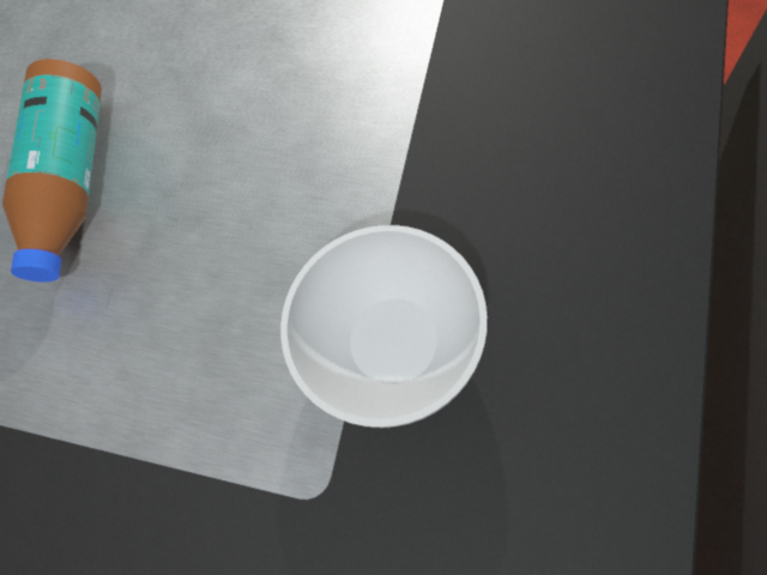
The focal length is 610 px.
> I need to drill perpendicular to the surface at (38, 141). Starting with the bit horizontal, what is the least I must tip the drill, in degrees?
Approximately 72°
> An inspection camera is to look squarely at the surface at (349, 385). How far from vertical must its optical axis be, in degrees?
Approximately 45°
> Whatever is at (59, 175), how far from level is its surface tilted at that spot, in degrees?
Approximately 52°
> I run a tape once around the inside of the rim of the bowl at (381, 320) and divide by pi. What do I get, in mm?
Approximately 112 mm
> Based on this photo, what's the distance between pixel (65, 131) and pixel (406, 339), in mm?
Approximately 296 mm
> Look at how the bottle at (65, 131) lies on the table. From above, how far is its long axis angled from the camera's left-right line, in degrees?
Approximately 87°
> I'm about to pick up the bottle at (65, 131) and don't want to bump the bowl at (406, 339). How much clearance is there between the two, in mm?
Approximately 186 mm
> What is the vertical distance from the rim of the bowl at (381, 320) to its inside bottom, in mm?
Approximately 46 mm
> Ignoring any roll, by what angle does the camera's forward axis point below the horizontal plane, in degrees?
Approximately 68°
